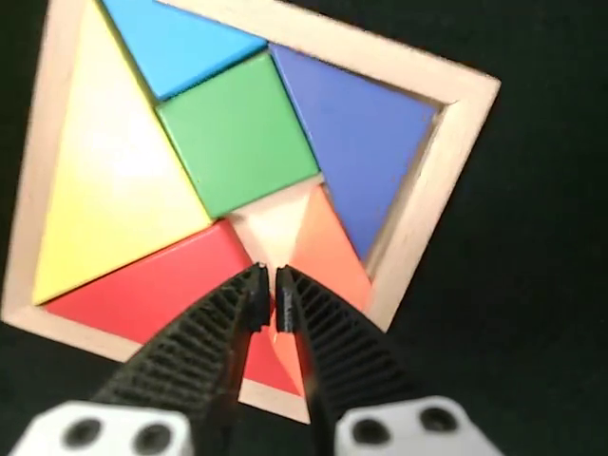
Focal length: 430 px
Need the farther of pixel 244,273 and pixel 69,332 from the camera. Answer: pixel 69,332
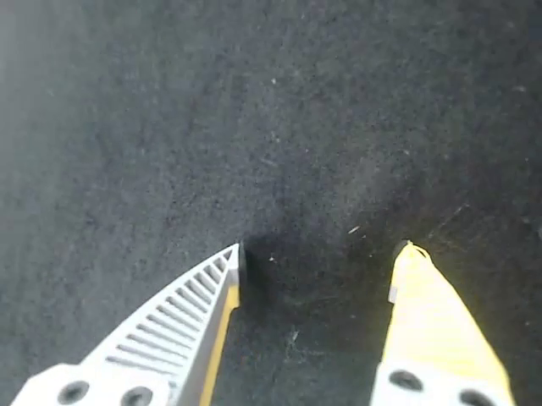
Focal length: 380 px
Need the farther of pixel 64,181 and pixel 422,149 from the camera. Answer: pixel 64,181
